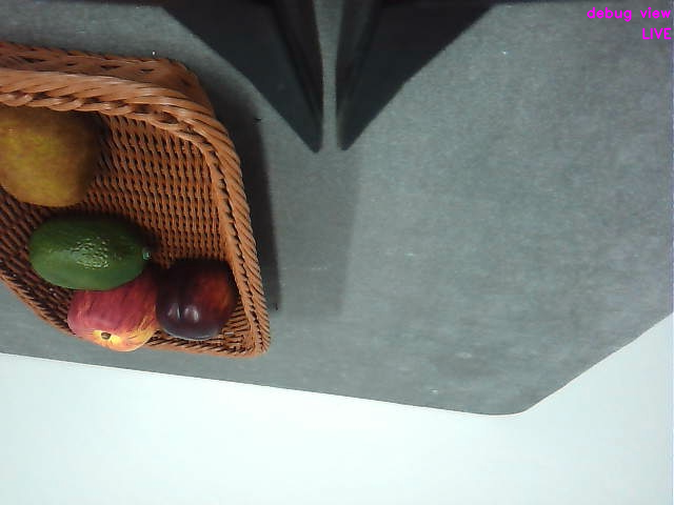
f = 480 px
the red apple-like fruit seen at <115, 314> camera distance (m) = 0.37
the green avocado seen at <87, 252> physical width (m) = 0.05
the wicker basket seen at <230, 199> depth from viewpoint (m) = 0.24
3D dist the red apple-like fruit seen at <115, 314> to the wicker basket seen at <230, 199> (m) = 0.19
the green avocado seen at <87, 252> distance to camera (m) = 0.33
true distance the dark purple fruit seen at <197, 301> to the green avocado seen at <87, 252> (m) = 0.08
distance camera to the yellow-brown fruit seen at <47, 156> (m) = 0.25
